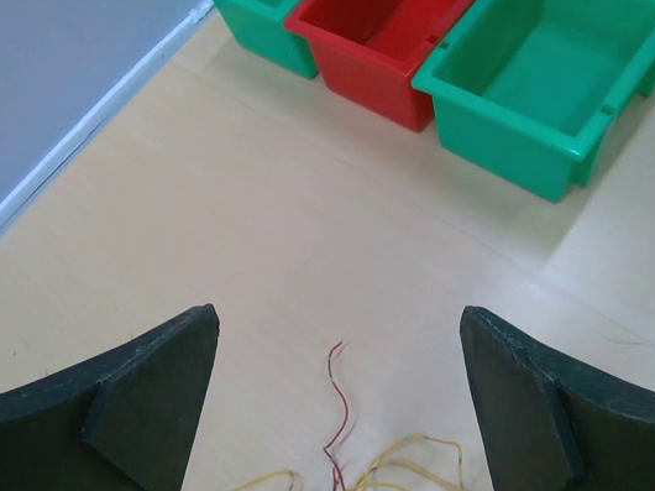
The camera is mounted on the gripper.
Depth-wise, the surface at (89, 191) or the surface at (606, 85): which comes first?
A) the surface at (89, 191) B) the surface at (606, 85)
B) the surface at (606, 85)
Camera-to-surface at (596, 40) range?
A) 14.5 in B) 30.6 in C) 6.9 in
A) 14.5 in
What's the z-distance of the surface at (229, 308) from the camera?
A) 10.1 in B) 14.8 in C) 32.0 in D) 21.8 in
B) 14.8 in
